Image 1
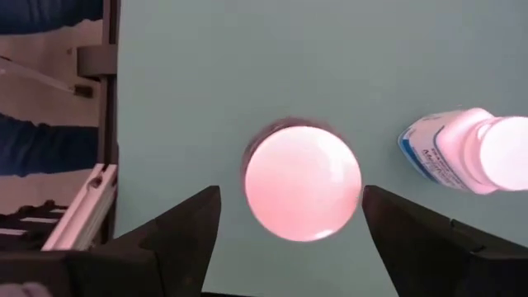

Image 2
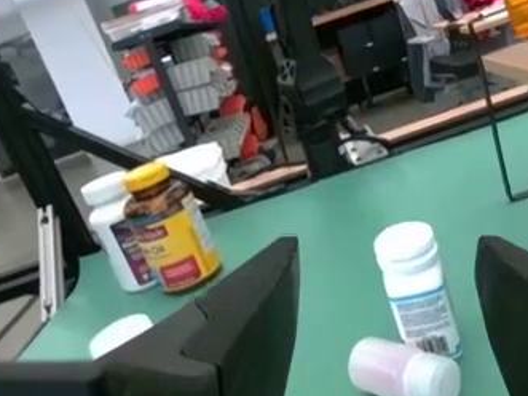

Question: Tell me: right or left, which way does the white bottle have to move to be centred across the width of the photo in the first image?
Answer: left

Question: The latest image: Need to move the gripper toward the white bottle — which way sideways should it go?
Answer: right

